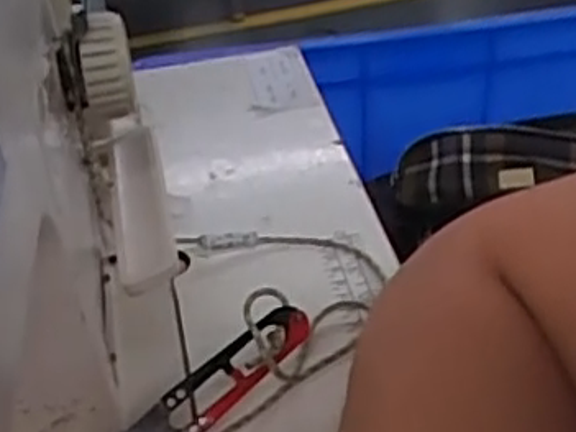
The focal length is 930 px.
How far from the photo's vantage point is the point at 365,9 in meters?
2.457

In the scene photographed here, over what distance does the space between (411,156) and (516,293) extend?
0.391 m

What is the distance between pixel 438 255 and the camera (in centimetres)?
35.4

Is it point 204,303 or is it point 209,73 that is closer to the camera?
point 204,303

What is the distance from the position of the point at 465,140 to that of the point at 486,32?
6.94 inches

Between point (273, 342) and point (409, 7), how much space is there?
2.063 meters

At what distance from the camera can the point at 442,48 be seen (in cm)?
81.7

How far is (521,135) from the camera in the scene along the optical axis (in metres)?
0.704

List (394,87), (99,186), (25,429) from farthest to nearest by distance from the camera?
(394,87), (99,186), (25,429)

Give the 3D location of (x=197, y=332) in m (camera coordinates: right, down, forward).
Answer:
(-0.042, 0.054, 0.428)

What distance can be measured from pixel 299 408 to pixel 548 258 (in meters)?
0.127

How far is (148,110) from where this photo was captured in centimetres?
60.1

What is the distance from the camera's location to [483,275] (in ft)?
1.091

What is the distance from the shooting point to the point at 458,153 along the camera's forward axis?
691 millimetres

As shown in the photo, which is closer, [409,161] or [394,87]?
[409,161]

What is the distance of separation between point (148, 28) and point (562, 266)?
2.247 metres

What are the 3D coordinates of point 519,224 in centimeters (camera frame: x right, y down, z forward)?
(8.4, 0.3, 34.2)

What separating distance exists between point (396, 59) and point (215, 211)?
0.230 metres

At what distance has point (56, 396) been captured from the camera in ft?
1.084

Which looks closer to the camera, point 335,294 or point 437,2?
point 335,294

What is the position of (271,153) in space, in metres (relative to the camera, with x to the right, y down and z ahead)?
(-0.012, -0.044, 0.655)

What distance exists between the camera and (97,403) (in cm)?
34.7

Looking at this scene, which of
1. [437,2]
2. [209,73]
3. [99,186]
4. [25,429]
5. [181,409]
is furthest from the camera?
[437,2]
